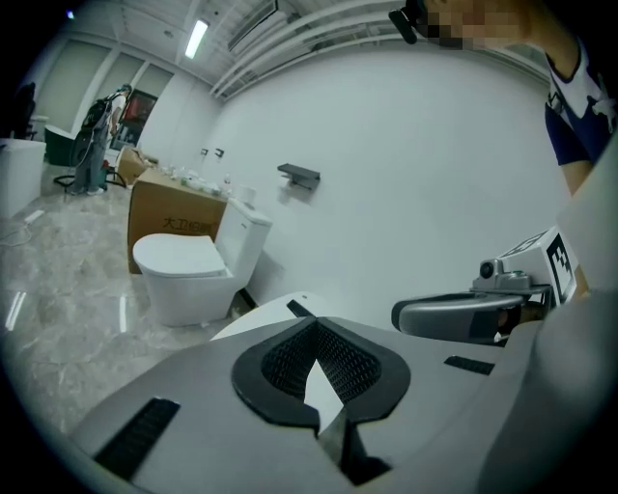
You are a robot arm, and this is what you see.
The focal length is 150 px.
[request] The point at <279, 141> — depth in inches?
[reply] It's about 40.4 in away.
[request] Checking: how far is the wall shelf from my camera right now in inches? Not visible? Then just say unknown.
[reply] It's about 30.1 in away.
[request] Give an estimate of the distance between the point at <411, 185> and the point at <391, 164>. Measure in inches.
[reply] Estimated: 5.7 in.
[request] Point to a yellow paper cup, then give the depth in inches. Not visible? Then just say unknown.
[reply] unknown
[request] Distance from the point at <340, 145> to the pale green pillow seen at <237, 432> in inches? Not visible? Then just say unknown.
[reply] unknown
